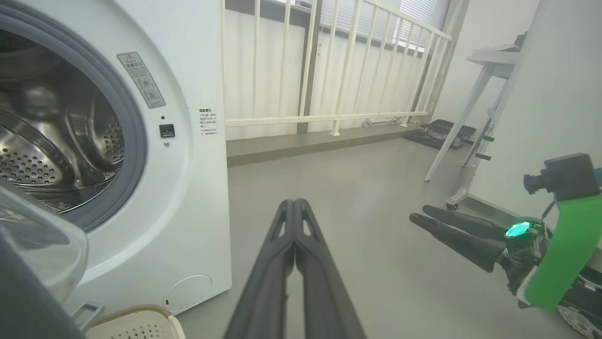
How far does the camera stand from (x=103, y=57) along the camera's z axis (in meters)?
0.292

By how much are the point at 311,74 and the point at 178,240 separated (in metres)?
1.262

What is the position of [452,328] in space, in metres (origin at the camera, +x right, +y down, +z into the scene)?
(0.401, 0.435, 0.591)

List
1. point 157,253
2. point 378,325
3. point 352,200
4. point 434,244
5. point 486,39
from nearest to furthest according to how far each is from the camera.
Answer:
point 157,253, point 378,325, point 434,244, point 352,200, point 486,39

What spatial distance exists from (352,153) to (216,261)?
51.96 inches

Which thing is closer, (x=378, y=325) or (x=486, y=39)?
(x=378, y=325)

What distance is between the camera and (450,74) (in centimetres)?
221.3

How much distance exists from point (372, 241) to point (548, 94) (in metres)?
0.882

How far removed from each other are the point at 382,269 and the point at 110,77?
2.713 feet

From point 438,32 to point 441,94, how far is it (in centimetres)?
61.8

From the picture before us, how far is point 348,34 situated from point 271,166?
95.8cm

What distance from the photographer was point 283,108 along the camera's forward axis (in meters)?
1.496

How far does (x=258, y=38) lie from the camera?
3.944 feet

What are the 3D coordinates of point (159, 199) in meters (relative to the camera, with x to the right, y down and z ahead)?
(-0.254, 0.064, 0.415)

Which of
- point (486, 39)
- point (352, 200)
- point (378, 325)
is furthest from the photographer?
point (486, 39)

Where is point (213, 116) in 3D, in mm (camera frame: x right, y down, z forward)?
(-149, -83, 400)

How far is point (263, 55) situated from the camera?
4.216ft

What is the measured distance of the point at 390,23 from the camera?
1.602 meters

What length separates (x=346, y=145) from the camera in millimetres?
1713

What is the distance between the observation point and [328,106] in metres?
1.637

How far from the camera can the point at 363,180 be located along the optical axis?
1.319 m

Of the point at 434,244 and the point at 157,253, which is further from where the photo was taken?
the point at 434,244

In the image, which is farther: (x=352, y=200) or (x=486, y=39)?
(x=486, y=39)
